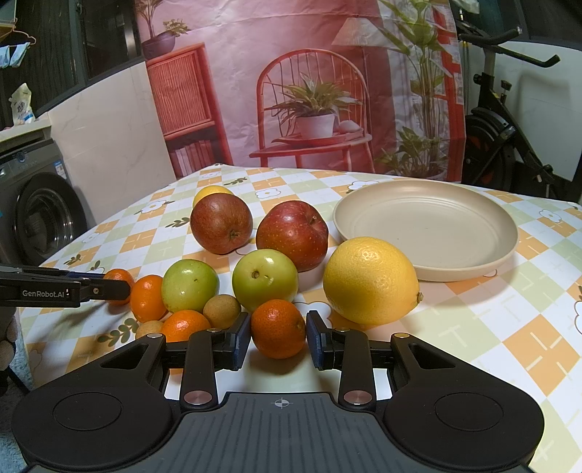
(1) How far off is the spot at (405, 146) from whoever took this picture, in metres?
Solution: 0.961 m
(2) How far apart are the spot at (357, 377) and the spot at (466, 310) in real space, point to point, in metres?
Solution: 0.152 m
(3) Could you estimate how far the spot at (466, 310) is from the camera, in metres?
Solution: 0.163 m
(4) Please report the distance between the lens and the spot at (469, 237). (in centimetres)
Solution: 22.7 cm
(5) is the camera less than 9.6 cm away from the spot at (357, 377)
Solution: yes
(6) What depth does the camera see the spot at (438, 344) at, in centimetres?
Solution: 14.8 cm
